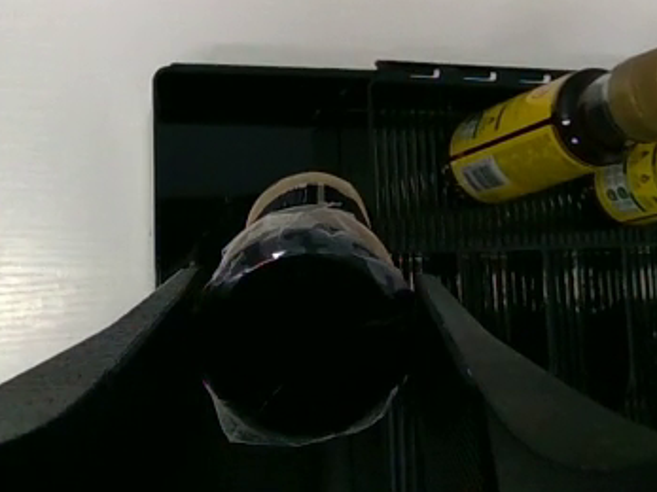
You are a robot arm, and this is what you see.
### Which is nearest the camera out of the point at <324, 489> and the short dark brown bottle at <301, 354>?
The short dark brown bottle at <301, 354>.

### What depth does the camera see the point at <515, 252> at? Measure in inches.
14.0 in.

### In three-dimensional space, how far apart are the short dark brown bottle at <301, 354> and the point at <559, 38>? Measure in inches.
11.9 in.

